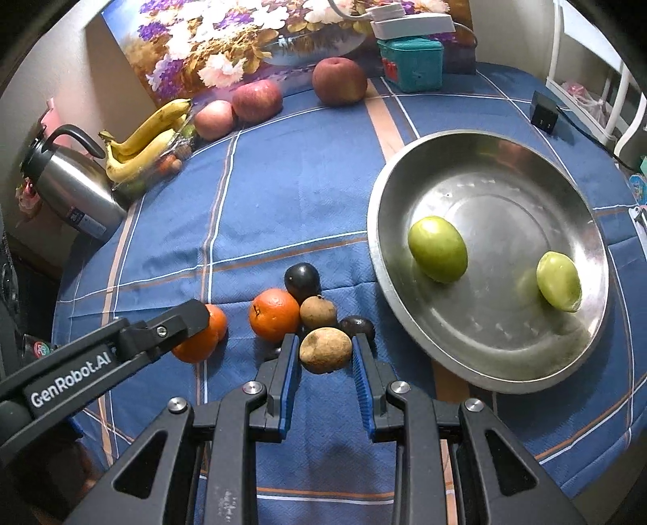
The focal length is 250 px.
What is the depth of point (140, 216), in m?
0.327
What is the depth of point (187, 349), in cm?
12.7
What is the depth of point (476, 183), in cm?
19.6
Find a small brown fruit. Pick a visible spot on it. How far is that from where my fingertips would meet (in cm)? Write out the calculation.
Where the fingertips would meet: at (324, 345), depth ~ 12.9 cm
Small brown fruit: at (326, 349), depth ~ 11.3 cm
Ahead = object depth - fingertip depth = 11.3 - 12.9 = -1.6 cm
Right of the fingertips ~ 0.1 cm
Down from the fingertips ~ -0.3 cm
Total distance = sqrt(ahead**2 + right**2 + down**2) = sqrt((-1.6)**2 + 0.1**2 + (-0.3)**2) = 1.6 cm
